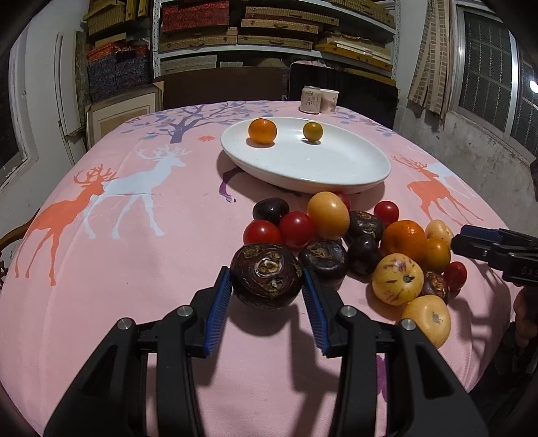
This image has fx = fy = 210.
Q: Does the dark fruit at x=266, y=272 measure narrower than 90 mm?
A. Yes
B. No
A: A
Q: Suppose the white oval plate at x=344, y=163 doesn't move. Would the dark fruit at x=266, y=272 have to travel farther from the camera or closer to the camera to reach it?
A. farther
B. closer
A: A
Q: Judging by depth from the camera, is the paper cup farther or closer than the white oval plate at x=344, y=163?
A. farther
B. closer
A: A
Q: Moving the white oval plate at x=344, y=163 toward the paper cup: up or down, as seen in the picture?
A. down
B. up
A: B
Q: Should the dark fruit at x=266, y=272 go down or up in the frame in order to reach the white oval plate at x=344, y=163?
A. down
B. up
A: B
